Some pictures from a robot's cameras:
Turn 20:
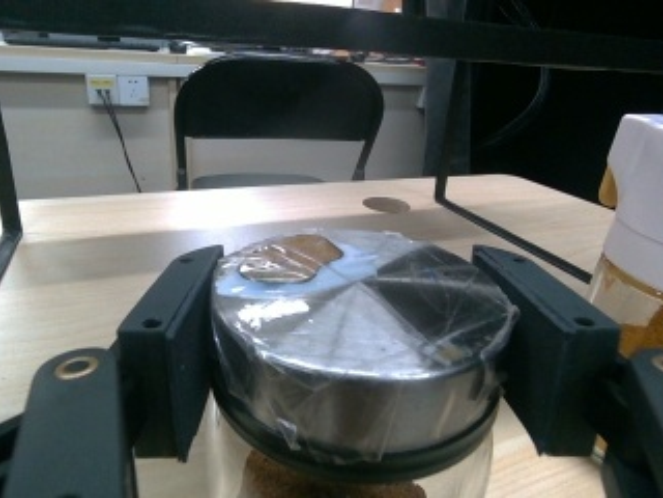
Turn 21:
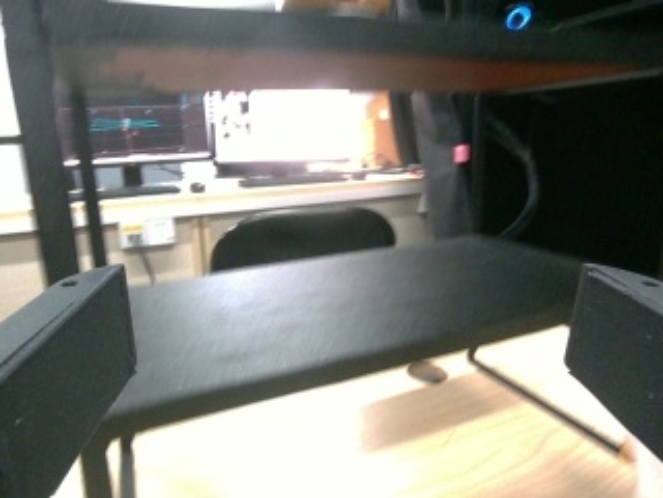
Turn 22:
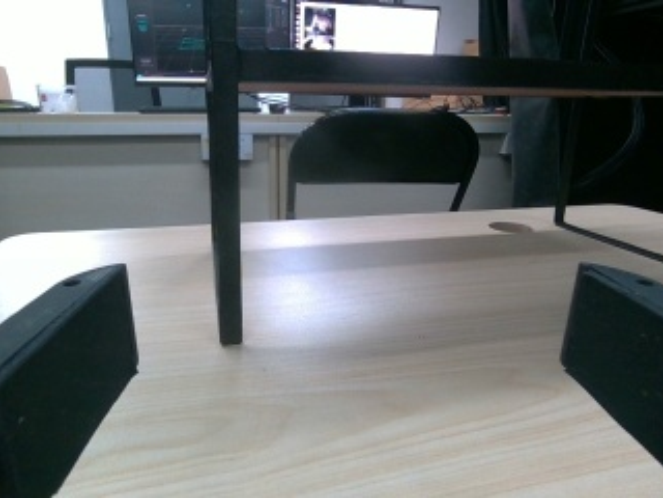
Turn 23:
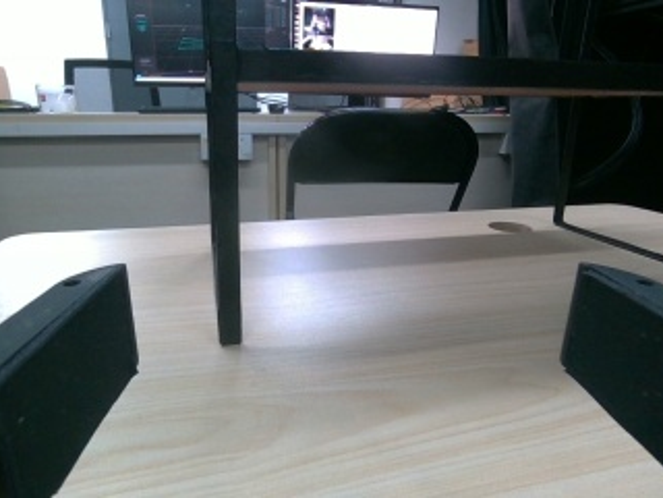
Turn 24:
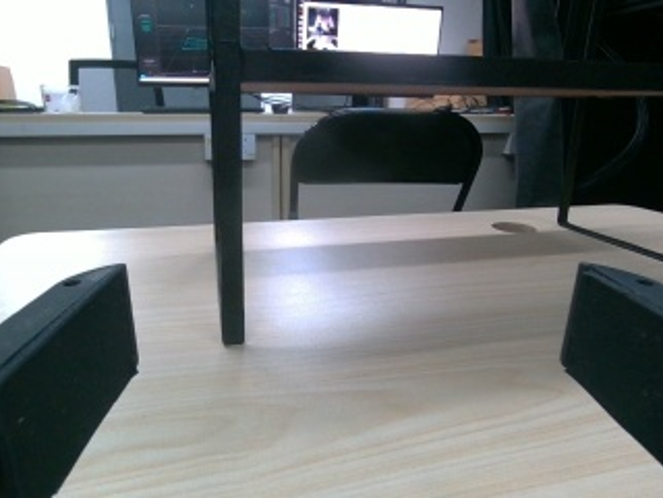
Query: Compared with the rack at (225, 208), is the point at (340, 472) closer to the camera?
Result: yes
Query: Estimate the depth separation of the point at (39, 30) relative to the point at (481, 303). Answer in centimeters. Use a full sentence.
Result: Compared with the point at (481, 303), the point at (39, 30) is farther from the lens by 274 centimetres.
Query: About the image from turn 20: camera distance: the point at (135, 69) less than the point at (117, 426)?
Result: no
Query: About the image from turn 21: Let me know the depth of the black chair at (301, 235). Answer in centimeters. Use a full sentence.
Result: The camera is separated from the black chair at (301, 235) by 103 centimetres.
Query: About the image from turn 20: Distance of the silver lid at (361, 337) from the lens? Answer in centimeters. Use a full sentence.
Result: The range from the camera to the silver lid at (361, 337) is 7 centimetres.
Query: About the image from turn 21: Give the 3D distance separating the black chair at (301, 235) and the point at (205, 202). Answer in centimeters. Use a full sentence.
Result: Between the black chair at (301, 235) and the point at (205, 202), the distance is 62 centimetres.
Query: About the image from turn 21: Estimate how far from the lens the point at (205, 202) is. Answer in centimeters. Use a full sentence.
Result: The point at (205, 202) has a depth from the camera of 152 centimetres.
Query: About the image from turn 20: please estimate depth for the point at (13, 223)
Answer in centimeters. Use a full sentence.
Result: Relative to the camera, the point at (13, 223) sits at a depth of 38 centimetres.
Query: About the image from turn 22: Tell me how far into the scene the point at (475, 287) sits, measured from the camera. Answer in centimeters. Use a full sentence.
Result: Relative to the camera, the point at (475, 287) sits at a depth of 40 centimetres.
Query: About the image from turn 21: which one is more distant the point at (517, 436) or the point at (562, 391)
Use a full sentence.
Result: Of the point at (517, 436) and the point at (562, 391), the more remote from the camera is the point at (562, 391).
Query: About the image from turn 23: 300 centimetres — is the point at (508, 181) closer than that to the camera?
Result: yes
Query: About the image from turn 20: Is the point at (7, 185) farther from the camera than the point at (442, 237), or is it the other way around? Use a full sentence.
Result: Given the point at (7, 185) and the point at (442, 237), the farther one from the lens is the point at (442, 237).
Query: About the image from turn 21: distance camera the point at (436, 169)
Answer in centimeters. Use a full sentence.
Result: In camera coordinates, the point at (436, 169) has a depth of 161 centimetres.
